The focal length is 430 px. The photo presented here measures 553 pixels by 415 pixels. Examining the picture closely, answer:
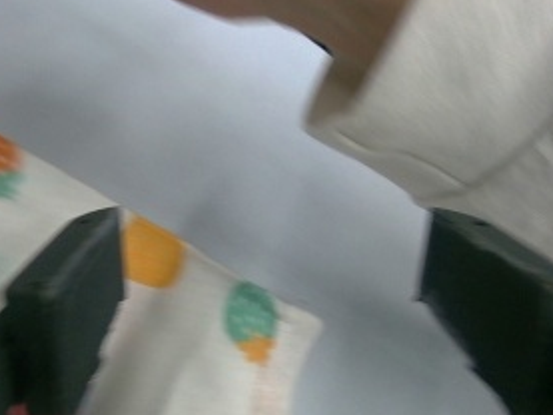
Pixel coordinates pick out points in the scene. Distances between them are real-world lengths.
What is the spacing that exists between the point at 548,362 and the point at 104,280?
78 mm

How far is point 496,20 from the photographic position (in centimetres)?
12.2

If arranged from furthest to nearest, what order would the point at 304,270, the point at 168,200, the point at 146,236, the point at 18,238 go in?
the point at 304,270 → the point at 168,200 → the point at 146,236 → the point at 18,238

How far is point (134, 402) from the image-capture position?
0.133 m

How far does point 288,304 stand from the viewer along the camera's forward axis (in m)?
0.185

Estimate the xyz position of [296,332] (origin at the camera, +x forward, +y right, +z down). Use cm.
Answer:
(18.0, 0.8, 5.2)

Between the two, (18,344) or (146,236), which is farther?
(146,236)

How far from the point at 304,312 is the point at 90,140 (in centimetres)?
11.7

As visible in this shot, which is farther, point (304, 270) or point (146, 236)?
point (304, 270)

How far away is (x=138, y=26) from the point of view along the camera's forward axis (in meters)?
0.231

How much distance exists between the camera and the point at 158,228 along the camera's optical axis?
0.540ft

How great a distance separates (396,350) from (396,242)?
6.4 centimetres

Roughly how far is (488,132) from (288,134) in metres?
0.130

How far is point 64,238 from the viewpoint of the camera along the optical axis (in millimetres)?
79

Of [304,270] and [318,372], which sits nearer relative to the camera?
[318,372]

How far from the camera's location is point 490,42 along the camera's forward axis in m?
0.123

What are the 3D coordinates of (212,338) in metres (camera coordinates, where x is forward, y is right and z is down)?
(0.158, -0.024, 0.048)

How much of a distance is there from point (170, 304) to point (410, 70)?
0.363 ft

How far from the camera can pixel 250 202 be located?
0.206 meters

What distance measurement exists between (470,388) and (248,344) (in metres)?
0.123

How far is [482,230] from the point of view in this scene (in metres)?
0.092

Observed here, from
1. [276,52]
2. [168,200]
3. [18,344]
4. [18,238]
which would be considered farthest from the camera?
[276,52]

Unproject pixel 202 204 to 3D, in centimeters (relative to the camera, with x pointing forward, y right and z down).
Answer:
(19.0, -3.3, -0.1)
